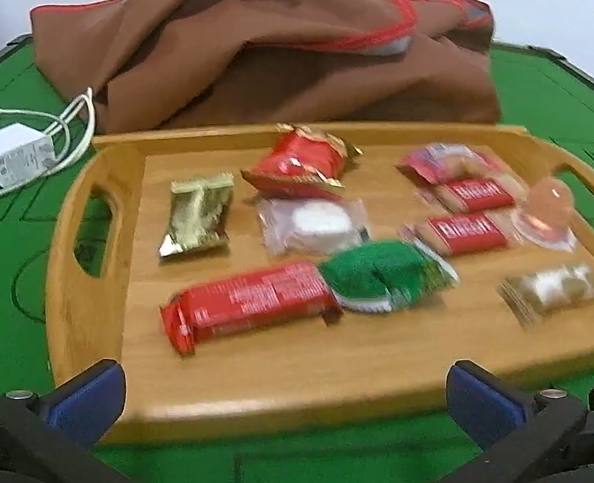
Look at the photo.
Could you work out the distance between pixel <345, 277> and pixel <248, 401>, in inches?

About 3.2 inches apart.

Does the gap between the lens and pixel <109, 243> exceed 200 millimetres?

yes

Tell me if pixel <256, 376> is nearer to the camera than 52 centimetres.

yes

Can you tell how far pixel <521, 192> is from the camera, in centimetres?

34.8 centimetres from the camera.

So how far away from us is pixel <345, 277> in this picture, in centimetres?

Somewhere near 23.7 centimetres.

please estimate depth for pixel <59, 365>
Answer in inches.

About 7.2 inches.

